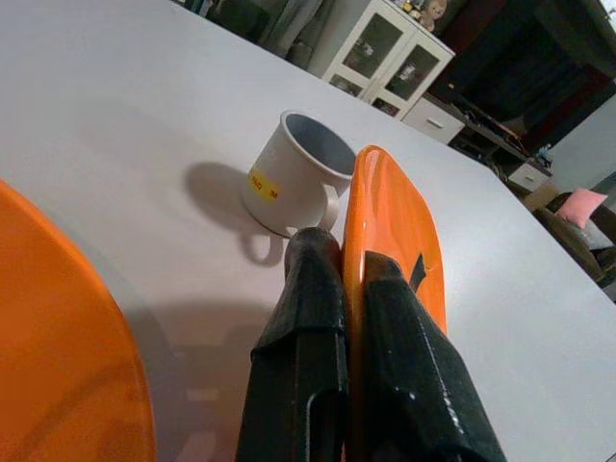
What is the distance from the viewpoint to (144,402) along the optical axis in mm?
126

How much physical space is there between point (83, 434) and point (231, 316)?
0.405 ft

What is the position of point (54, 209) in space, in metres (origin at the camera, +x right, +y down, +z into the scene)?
(-0.148, -0.013, 0.222)

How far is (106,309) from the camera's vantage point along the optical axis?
0.14 meters

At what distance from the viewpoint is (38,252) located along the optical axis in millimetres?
143

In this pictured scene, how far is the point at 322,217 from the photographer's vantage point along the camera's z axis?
29.5 centimetres

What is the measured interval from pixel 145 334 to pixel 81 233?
7.3 centimetres

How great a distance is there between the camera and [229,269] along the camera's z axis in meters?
0.27

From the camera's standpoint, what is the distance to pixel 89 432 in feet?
0.40

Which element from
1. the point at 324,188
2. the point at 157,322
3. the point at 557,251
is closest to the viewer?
the point at 157,322

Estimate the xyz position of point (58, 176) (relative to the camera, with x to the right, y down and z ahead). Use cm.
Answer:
(-15.7, -3.4, 24.0)

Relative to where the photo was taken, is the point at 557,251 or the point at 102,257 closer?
the point at 102,257

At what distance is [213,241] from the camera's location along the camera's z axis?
0.28 metres

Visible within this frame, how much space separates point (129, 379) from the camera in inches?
5.07

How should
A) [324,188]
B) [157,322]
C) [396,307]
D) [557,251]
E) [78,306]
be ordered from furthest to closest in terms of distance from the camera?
1. [557,251]
2. [324,188]
3. [157,322]
4. [78,306]
5. [396,307]

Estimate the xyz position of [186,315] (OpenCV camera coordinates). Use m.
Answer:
(-0.073, 0.048, 0.224)

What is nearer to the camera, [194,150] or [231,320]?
[231,320]

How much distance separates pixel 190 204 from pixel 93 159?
0.232ft

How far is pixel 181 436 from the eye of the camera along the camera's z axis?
0.578 ft

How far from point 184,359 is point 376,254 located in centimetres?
15.5

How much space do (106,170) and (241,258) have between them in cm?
11.0

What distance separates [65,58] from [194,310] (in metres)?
0.26
